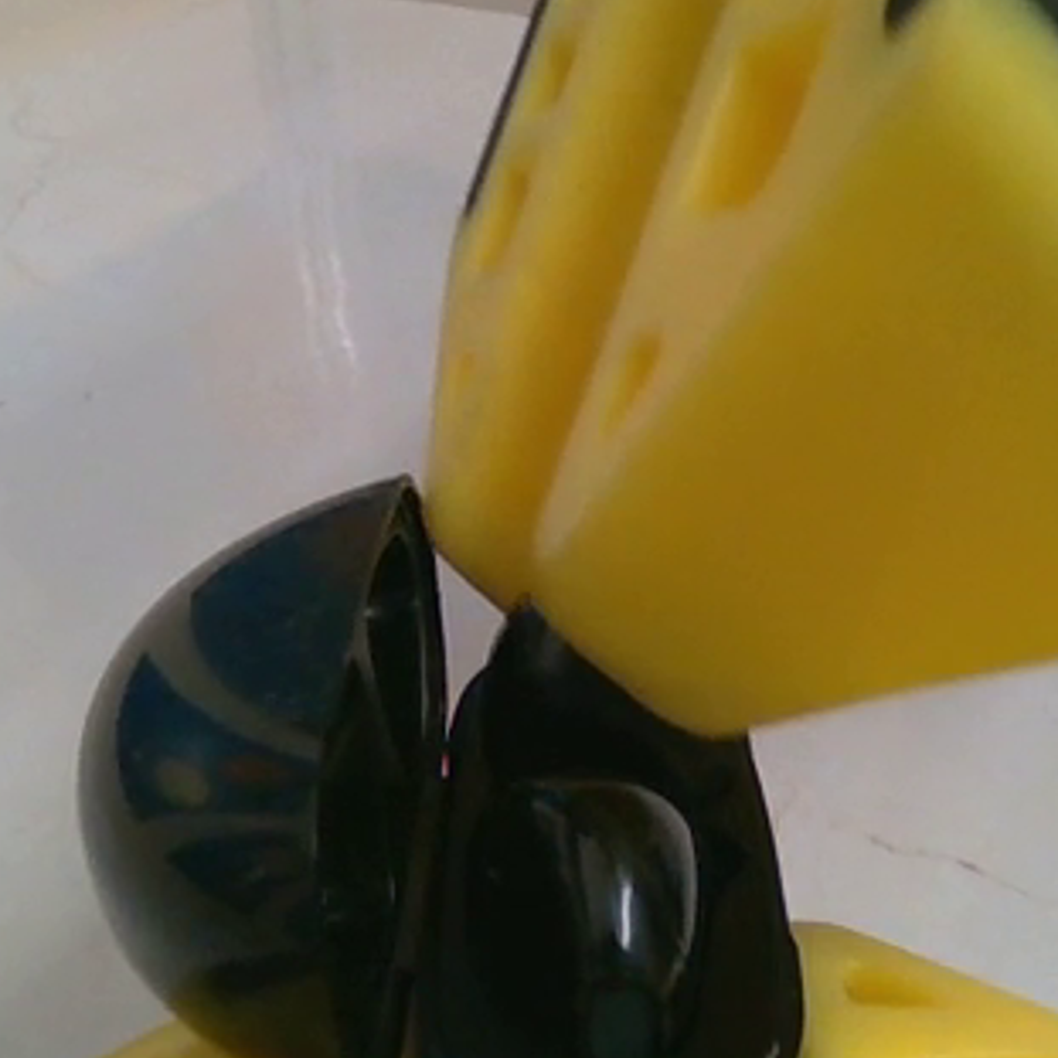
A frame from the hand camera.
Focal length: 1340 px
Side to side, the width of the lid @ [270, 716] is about 2.0 centimetres.
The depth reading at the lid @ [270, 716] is 6.6 centimetres.
